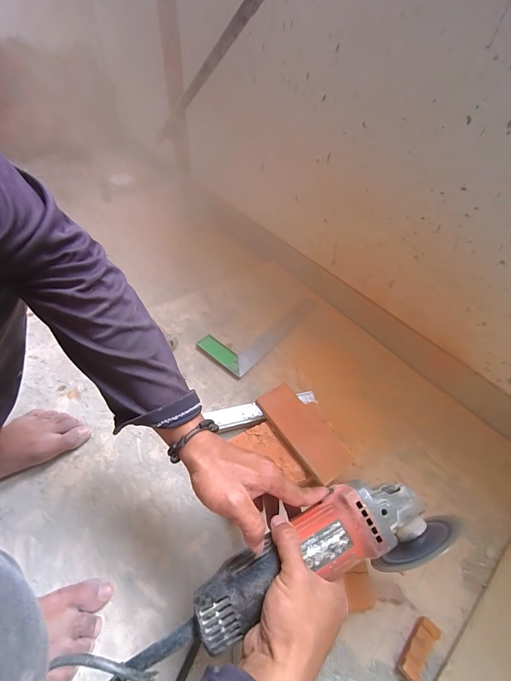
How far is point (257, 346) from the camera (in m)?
0.669
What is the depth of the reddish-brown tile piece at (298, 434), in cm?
45.1
